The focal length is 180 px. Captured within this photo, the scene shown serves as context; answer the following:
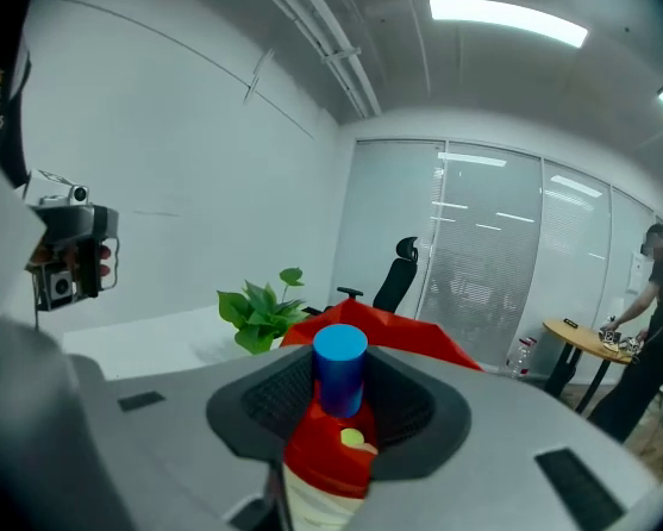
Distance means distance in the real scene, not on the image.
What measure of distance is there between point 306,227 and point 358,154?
3.793 feet

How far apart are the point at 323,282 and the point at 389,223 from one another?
1.11 m

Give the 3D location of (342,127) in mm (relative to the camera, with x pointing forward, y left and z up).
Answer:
(2074, -124, 1880)

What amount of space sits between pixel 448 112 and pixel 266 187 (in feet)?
7.29

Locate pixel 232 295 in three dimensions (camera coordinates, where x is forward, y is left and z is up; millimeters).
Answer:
(351, 207, -64)

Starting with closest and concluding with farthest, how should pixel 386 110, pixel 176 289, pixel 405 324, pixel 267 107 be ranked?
pixel 405 324 < pixel 176 289 < pixel 267 107 < pixel 386 110

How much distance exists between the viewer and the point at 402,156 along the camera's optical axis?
1.76m

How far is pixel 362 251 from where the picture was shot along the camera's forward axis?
207.4cm

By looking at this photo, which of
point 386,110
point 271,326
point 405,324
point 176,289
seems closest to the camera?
point 405,324

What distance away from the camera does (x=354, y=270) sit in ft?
7.01

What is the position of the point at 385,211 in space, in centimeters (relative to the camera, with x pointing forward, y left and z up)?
(191.9, -60.4, 61.6)

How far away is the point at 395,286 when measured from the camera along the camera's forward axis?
124.8cm

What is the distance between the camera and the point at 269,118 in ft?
4.10

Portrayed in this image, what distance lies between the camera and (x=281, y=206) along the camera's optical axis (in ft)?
5.38

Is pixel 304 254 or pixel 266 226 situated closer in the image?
pixel 266 226

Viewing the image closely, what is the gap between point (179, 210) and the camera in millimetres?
914

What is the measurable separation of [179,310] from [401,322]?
1.42m

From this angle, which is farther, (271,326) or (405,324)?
(271,326)

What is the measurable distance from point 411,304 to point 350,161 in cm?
187.3

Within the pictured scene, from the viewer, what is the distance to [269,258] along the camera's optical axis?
5.442 ft

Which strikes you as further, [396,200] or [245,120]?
[396,200]

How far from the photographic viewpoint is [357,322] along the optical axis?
0.20 metres

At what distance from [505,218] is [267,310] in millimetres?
2151
